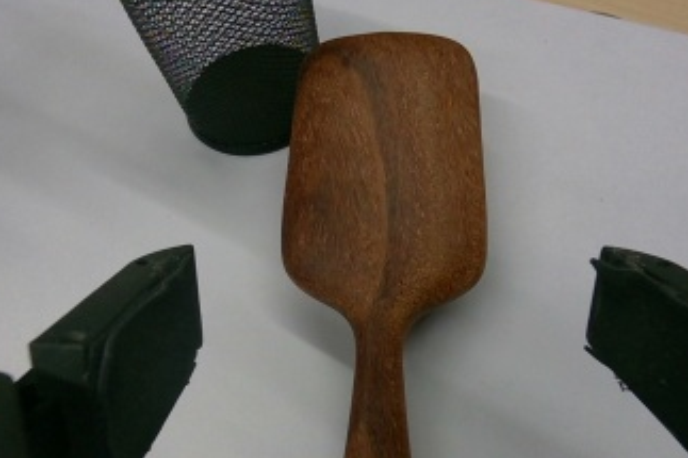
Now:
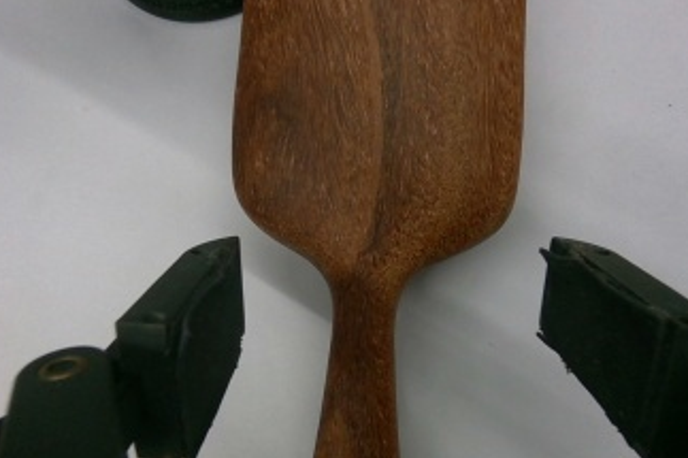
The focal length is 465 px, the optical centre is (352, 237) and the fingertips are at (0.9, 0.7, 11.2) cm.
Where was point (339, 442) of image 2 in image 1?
[363, 447]
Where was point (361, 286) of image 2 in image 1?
[376, 325]
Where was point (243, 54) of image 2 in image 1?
[290, 172]
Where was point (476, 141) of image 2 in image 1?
[453, 221]
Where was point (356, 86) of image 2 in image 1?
[368, 188]
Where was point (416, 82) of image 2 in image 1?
[409, 184]
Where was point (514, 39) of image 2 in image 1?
[474, 155]
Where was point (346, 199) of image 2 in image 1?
[363, 262]
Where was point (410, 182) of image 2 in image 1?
[408, 249]
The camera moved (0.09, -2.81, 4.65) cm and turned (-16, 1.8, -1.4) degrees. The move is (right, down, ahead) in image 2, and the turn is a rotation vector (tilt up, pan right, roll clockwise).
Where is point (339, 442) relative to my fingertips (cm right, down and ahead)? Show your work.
Match in image 1: (363, 447)
Lens distortion: small
With the camera's turn undone = (363, 447) rotated by (16, -1.8, 1.4) degrees = (345, 305)
Disparity in y = 305 - 442 = -137 px
Pixels from centre = 305 - 237 = 68 px
Depth = (focal length * move down - pixels from centre * move ahead) / disparity = (465 * (-2.81) - 68 * 4.65) / (-137) = (-1306.65 - 316.2) / (-137) = -1622.85 / (-137) = 11.8 cm
Right of the camera = (x - centre x) * depth / focal length = (339 - 352) * 11.8 / 465 = -0.3 cm
Down from the camera = (y - centre y) * depth / focal length = (442 - 237) * 11.8 / 465 = 5.2 cm
Offset = (right, down, depth) - fingertips = (-0.3, 5.2, 11.8) - (0.9, 0.7, 11.2) = (-1.2, 4.5, 0.6) cm
Would the fingertips close on that exact spot? no
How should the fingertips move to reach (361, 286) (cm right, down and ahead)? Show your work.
Match in image 1: (376, 325)
Lens distortion: small
With the camera's turn undone = (376, 325) rotated by (16, -1.8, 1.4) degrees = (361, 194)
Disparity in y = 194 - 286 = -92 px
Pixels from centre = 194 - 237 = -43 px
Depth = (focal length * move down - pixels from centre * move ahead) / disparity = (465 * (-2.81) - (-43) * 4.65) / (-92) = (-1306.65 - (-199.95)) / (-92) = -1106.7 / (-92) = 12.0 cm
Right of the camera = (x - centre x) * depth / focal length = (361 - 352) * 12.0 / 465 = 0.2 cm
Down from the camera = (y - centre y) * depth / focal length = (286 - 237) * 12.0 / 465 = 1.3 cm
Offset = (right, down, depth) - fingertips = (0.2, 1.3, 12.0) - (0.9, 0.7, 11.2) = (-0.7, 0.6, 0.8) cm
Would the fingertips close on that exact spot? maybe
